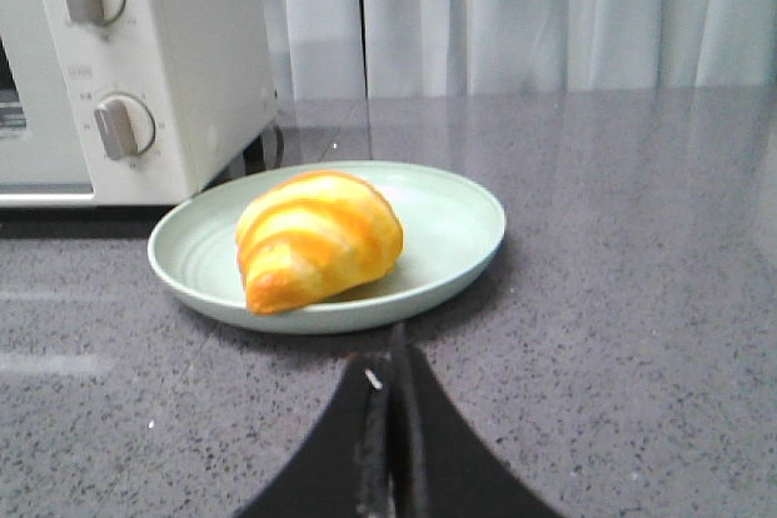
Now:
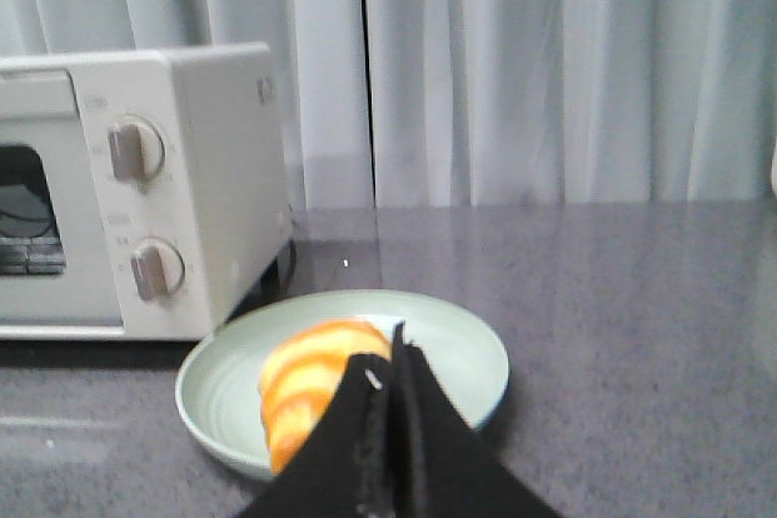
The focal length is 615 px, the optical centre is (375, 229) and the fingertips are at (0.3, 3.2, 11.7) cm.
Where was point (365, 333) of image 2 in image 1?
[352, 181]
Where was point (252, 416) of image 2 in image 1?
[230, 268]
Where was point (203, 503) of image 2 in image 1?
[178, 352]
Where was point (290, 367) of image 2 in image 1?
[270, 212]
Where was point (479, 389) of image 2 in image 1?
[473, 249]
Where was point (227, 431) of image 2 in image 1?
[204, 282]
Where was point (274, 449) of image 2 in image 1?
[250, 287]
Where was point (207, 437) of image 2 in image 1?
[180, 285]
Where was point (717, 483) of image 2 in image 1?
[725, 326]
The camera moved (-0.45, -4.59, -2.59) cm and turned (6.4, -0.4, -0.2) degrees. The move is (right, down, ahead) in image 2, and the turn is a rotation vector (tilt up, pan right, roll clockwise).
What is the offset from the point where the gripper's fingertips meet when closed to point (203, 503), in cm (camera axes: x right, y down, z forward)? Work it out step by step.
Same point in image 1: (178, 352)
Lens distortion: small
Corrected for the turn = (178, 352) rotated by (-6.4, 0.4, 0.2) degrees = (176, 424)
Parallax in y = 424 − 503 = -79 px
Pixels from centre = 424 − 229 = 195 px
Depth = (focal length × move down − pixels from centre × move ahead) / parallax = (615 × (-4.59) − 195 × (-2.59)) / (-79) = (-2822.85 − (-505.05)) / (-79) = -2317.8 / (-79) = 29.3 cm
Right of the camera ≈ -8.1 cm
Down from the camera ≈ 13.0 cm
From the fingertips = (right, down, depth) − fingertips = (-8.1, 13.0, 29.3) − (0.3, 3.2, 11.7) = (-8.4, 9.8, 17.6) cm
Between the fingers? no
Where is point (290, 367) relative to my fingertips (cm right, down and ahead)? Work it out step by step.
Same point in image 1: (270, 212)
Lens distortion: small
Corrected for the turn = (270, 212) rotated by (-6.4, 0.4, 0.2) degrees = (274, 280)
Parallax in y = 280 − 367 = -87 px
Pixels from centre = 280 − 229 = 51 px
Depth = (focal length × move down − pixels from centre × move ahead) / parallax = (615 × (-4.59) − 51 × (-2.59)) / (-87) = (-2822.85 − (-132.09)) / (-87) = -2690.76 / (-87) = 30.9 cm
Right of the camera = (x − centre x) × depth / focal length = (290 − 375) × 30.9 / 615 = -4.3 cm
Down from the camera = (y − centre y) × depth / focal length = (367 − 229) × 30.9 / 615 = 6.9 cm
From the fingertips = (right, down, depth) − fingertips = (-4.3, 6.9, 30.9) − (0.3, 3.2, 11.7) = (-4.6, 3.7, 19.2) cm
Between the fingers? no
